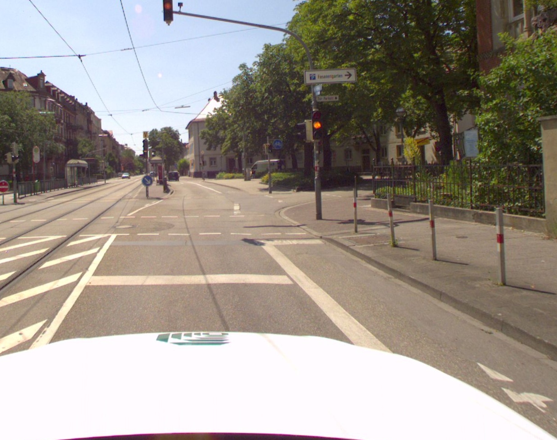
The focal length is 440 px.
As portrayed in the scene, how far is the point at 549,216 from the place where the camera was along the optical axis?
8.86 metres

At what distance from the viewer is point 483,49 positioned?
59.9 feet

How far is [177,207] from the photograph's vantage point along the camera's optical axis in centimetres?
1889

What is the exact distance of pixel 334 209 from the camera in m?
16.1

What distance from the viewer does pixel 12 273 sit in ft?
20.0

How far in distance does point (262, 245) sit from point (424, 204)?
5.51m

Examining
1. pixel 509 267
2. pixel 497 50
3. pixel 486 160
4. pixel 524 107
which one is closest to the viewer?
pixel 509 267

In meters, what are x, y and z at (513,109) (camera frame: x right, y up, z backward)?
(4.56, 2.27, -9.90)

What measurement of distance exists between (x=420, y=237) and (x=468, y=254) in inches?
70.4

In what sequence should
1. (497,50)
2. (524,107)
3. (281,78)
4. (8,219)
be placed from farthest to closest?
(281,78) > (497,50) > (8,219) > (524,107)

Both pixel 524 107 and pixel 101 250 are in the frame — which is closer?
pixel 101 250

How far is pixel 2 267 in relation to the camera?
21.4ft

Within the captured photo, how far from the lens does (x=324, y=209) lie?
1659 cm

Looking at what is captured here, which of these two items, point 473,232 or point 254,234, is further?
point 254,234

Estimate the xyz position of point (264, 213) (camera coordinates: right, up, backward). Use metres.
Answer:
(-0.65, 0.24, -15.92)

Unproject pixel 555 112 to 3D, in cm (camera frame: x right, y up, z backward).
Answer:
(491, 202, -923)

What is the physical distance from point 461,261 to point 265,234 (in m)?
4.63

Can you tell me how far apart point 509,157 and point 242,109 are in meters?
24.1

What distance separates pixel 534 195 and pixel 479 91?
2281mm

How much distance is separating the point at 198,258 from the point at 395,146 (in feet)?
185

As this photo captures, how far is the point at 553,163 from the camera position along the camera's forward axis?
8691 mm

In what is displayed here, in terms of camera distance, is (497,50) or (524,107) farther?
(497,50)

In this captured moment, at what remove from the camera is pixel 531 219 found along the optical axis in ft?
30.7
